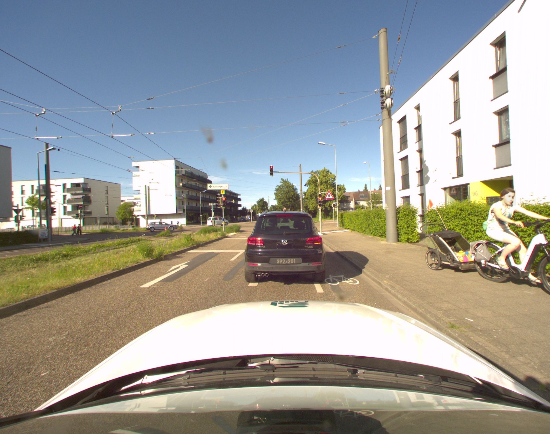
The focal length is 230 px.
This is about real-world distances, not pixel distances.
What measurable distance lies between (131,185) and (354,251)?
63.9 metres

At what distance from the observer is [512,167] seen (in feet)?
27.4

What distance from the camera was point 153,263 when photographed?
7835 mm

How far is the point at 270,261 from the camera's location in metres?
4.77

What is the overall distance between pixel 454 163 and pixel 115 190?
83439 millimetres

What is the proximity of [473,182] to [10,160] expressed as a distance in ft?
121

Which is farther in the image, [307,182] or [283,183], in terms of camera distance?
[283,183]

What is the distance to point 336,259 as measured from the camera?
7.85m

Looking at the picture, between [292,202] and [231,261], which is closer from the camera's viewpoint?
[231,261]

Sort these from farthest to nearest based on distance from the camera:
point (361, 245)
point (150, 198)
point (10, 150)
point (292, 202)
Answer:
1. point (292, 202)
2. point (150, 198)
3. point (10, 150)
4. point (361, 245)

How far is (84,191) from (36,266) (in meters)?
66.2

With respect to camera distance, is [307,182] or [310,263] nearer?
[310,263]

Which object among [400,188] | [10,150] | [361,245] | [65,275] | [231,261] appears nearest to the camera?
[65,275]

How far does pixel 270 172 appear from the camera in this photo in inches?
767

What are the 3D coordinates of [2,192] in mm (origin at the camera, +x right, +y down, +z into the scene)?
(-25066, -2251, 22689)

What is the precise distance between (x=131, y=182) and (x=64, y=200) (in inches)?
776

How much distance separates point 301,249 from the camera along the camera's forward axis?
15.7ft

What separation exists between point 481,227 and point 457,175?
365 inches

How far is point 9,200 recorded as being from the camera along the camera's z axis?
2324 cm

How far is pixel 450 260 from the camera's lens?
5009mm

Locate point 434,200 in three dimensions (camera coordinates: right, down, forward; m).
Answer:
(9.39, -0.95, 13.04)

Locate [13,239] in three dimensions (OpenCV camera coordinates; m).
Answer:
(-21.50, 1.81, 20.29)

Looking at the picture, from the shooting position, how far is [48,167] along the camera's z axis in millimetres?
25281
